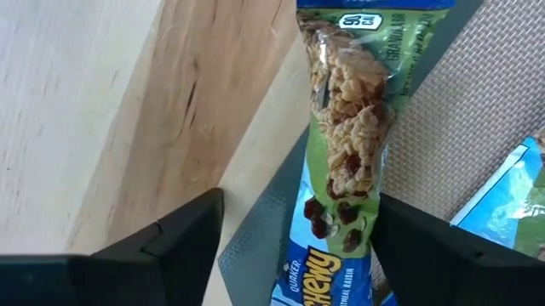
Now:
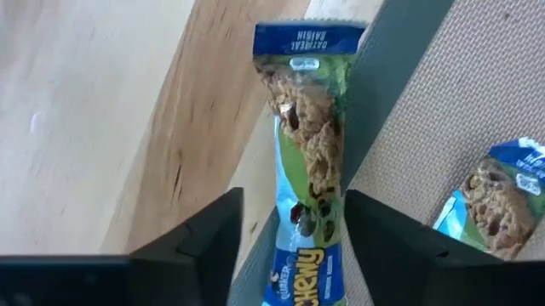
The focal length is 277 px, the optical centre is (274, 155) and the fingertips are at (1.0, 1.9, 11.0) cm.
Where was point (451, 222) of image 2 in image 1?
[517, 175]
